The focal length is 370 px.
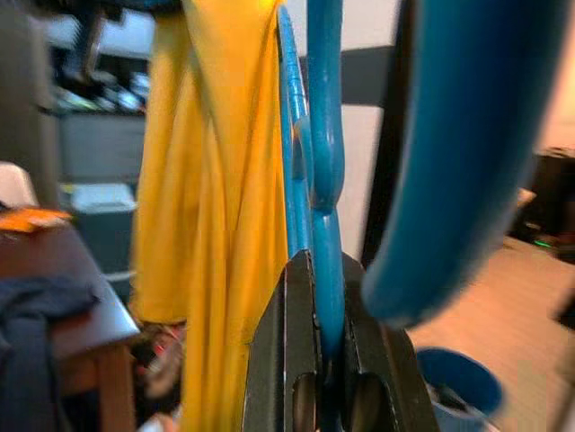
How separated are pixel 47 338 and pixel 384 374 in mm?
504

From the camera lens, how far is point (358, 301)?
7.3 cm

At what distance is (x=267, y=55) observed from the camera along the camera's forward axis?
15.4cm

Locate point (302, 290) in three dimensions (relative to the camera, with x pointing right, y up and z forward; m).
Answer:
(0.003, -0.017, 0.078)

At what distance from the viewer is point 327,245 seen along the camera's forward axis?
0.07 metres

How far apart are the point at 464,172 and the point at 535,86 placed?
0.039 ft

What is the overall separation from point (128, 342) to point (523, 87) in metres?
0.53

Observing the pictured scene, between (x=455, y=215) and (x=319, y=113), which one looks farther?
(x=319, y=113)

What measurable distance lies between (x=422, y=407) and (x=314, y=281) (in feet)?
0.10

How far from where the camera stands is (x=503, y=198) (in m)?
0.05

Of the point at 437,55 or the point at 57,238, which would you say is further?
the point at 57,238

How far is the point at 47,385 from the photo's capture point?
0.40 m

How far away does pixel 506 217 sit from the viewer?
5.1cm

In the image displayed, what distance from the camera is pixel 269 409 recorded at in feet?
0.20

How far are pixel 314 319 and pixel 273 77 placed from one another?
0.372 feet

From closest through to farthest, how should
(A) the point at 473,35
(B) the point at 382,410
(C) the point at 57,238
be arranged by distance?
1. (A) the point at 473,35
2. (B) the point at 382,410
3. (C) the point at 57,238

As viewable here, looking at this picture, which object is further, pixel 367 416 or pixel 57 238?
pixel 57 238

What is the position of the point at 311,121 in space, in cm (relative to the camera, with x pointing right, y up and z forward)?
(0.5, 1.8, 7.3)

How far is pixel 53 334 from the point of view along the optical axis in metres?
0.46

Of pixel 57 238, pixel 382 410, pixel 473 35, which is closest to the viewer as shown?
pixel 473 35

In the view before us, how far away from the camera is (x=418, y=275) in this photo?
0.186 ft

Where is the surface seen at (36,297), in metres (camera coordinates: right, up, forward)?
(-0.353, -0.120, 0.519)
